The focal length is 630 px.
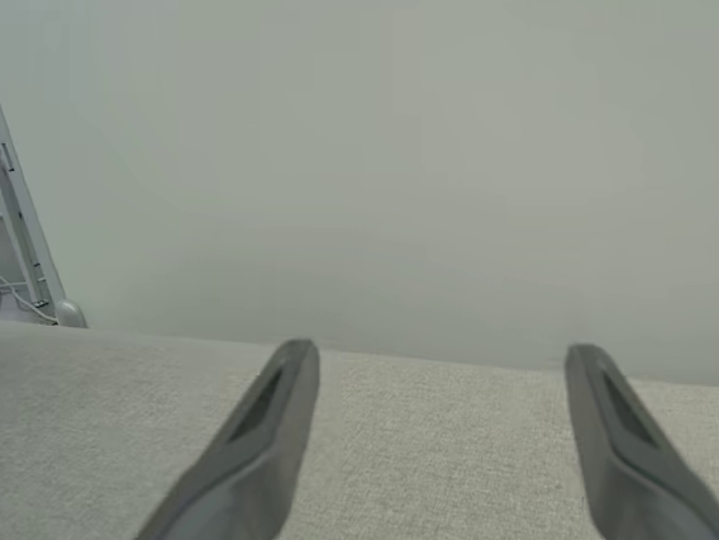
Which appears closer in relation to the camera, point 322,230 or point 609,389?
point 609,389

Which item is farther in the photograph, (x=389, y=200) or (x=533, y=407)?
(x=389, y=200)

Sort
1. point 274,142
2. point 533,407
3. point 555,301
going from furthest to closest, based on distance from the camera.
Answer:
point 274,142 → point 555,301 → point 533,407

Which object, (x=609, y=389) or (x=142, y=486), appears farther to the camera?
(x=142, y=486)

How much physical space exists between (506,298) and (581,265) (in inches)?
3.08

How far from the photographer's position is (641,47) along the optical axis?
443 mm

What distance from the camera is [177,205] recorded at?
0.715 metres

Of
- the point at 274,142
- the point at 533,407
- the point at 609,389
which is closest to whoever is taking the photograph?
the point at 609,389

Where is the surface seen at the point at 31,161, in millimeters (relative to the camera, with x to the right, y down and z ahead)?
(-397, -130, 797)

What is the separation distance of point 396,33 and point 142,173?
1.134 ft

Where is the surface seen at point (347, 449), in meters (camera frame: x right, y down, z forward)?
(-0.006, 0.091, 0.310)

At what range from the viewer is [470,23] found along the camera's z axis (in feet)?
1.617

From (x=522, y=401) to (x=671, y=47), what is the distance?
28.3cm

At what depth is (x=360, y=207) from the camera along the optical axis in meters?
0.607

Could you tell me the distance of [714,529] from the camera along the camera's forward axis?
0.219 ft

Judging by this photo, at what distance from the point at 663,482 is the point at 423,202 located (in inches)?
19.98

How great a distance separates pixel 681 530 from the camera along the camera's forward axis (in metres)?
0.068

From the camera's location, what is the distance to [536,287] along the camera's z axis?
55.4 cm

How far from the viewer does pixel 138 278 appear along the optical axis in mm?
792

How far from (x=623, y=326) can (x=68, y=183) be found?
2.133 feet

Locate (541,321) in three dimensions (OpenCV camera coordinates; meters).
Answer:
(0.170, 0.049, 0.565)

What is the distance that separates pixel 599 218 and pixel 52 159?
2.071ft

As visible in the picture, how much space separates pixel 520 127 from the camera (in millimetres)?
506
